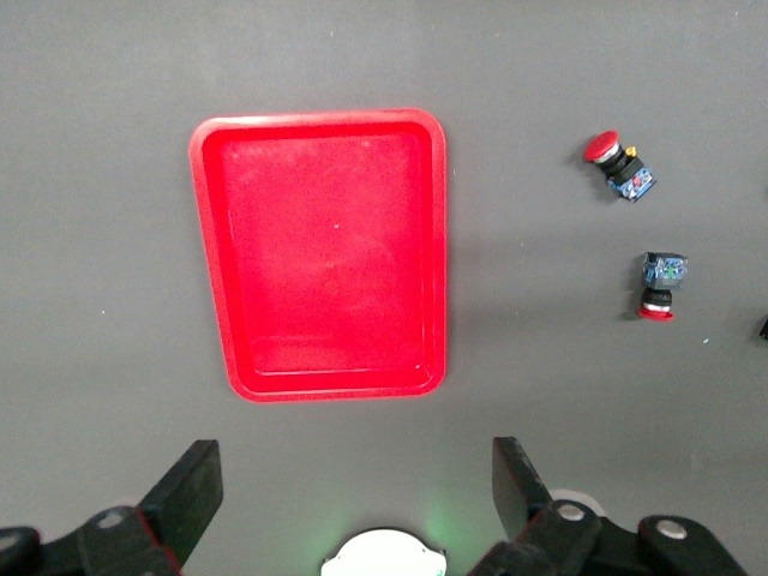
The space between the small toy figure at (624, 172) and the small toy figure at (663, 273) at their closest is 7.3 centimetres.
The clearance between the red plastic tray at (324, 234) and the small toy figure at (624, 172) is 15.0 centimetres.
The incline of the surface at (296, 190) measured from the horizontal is 1 degree.
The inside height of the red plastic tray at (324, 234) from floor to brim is 2.3 centimetres.
